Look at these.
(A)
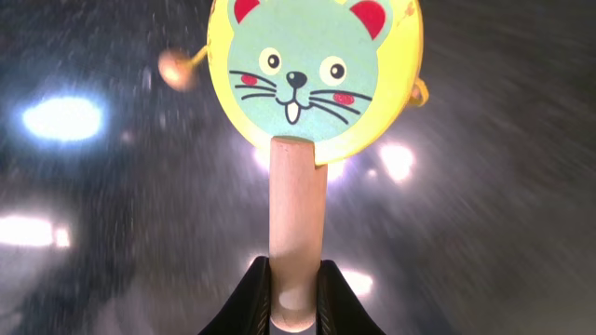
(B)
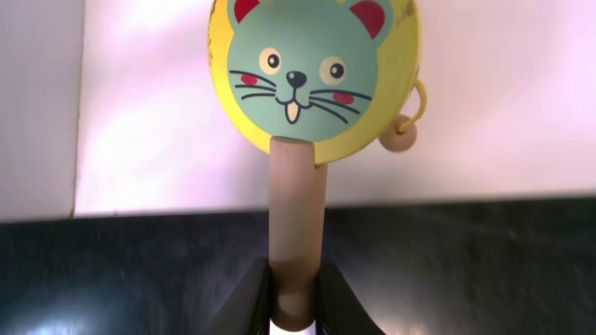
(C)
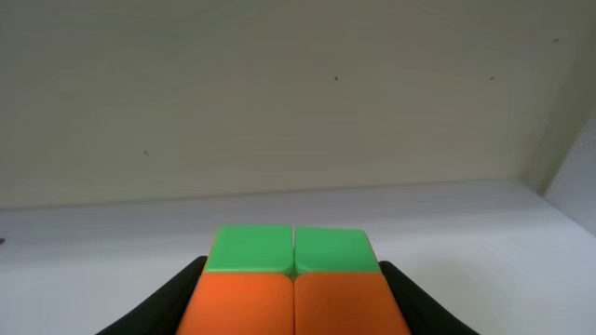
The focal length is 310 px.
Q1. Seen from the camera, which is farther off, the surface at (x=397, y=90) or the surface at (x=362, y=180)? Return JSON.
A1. {"value": "surface at (x=362, y=180)"}

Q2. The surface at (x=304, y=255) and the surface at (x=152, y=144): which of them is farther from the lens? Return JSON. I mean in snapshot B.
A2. {"value": "surface at (x=152, y=144)"}

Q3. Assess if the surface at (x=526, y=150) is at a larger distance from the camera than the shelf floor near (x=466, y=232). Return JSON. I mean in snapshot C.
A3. {"value": true}

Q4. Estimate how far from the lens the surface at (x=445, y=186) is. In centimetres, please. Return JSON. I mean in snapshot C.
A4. {"value_cm": 29.9}

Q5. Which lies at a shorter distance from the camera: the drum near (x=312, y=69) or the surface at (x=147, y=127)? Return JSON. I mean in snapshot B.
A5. {"value": "drum near (x=312, y=69)"}

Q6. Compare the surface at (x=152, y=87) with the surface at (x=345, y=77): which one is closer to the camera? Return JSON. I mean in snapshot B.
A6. {"value": "surface at (x=345, y=77)"}

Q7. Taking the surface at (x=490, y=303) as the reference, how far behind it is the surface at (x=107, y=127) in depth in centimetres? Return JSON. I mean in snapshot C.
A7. {"value_cm": 3.8}

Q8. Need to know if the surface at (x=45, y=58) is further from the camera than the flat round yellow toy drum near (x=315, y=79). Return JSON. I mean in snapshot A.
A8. {"value": true}

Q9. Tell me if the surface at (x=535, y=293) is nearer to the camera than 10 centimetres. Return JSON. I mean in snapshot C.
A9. {"value": false}

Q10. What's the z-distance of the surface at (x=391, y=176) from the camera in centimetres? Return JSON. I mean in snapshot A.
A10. {"value_cm": 18.6}

